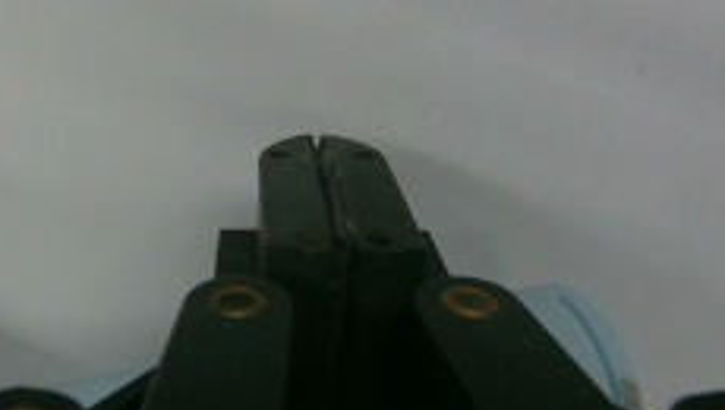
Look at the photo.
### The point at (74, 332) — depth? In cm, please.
11.2 cm from the camera.

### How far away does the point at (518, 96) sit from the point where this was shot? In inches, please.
Depth: 5.2 in.

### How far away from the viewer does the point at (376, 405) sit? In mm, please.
Looks like 78 mm.

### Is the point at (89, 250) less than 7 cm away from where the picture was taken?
No

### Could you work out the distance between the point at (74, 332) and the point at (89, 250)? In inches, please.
The distance is about 0.5 in.

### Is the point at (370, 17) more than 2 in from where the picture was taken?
Yes

